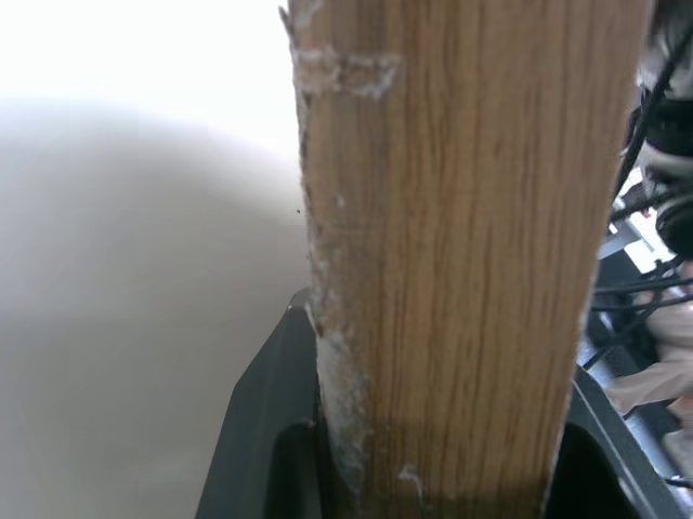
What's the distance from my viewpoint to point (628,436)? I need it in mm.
About 65 mm.
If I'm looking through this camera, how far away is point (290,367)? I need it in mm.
About 68 mm.
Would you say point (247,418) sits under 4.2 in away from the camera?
Yes.
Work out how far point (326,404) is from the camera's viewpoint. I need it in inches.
About 2.4 in.
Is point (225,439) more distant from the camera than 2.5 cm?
Yes.
